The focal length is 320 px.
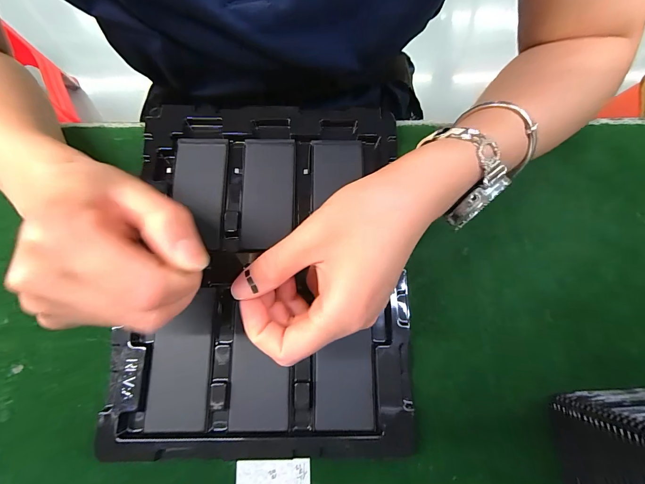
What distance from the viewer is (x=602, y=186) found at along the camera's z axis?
0.28 metres

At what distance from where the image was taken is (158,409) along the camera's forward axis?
225 mm

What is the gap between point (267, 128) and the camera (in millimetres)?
280

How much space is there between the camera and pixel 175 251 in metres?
0.14

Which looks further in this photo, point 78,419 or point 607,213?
point 607,213

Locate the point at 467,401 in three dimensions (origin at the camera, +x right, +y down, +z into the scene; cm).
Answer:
(10.6, 11.6, 23.2)

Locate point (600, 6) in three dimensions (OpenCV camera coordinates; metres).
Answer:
(0.197, -0.166, 0.225)

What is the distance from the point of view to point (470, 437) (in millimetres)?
227

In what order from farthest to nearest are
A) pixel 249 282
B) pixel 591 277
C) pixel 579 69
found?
pixel 591 277
pixel 579 69
pixel 249 282

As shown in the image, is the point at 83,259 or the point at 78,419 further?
the point at 78,419

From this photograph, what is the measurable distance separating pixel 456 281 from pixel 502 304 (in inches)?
1.51

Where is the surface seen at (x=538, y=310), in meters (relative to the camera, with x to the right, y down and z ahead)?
(0.169, 0.054, 0.249)

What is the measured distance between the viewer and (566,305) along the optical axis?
0.25 m

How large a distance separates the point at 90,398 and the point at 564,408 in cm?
33.9

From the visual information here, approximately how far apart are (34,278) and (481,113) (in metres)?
0.27

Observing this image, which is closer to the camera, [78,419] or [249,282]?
[249,282]

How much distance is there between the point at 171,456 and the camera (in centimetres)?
21.7

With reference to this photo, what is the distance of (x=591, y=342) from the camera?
24.3 cm

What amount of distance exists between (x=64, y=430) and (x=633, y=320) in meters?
0.43

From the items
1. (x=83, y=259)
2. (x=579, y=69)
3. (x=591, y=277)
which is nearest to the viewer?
(x=83, y=259)

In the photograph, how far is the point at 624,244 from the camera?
0.871 ft

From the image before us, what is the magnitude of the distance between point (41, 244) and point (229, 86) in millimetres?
214

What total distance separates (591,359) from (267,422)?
24.4 centimetres
